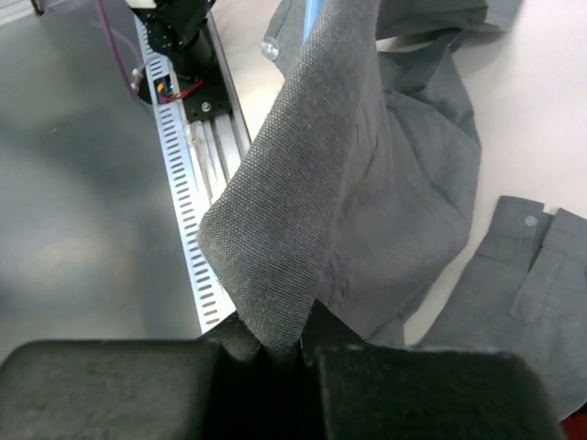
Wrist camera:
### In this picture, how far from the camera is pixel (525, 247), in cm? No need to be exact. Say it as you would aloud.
forty-one centimetres

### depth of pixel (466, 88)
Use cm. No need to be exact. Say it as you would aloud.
forty-nine centimetres

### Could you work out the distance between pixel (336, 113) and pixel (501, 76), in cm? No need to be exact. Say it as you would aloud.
fifty centimetres

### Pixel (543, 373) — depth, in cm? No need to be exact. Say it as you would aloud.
thirty-five centimetres

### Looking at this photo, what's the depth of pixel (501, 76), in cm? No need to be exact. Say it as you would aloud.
forty-eight centimetres

